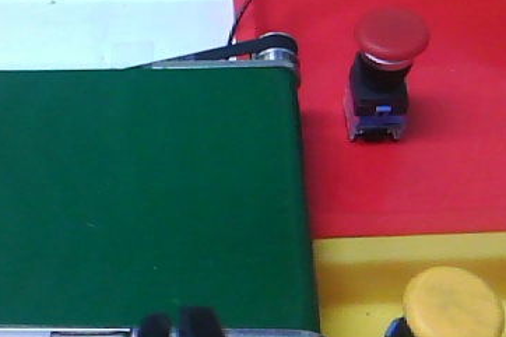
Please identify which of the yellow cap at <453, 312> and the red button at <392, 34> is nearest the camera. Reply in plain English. The closer one is the yellow cap.
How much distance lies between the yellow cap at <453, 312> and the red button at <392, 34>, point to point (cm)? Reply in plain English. 15.6 centimeters or so.
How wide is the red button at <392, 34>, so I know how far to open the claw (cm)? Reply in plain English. That'd be about 3.6 centimeters.
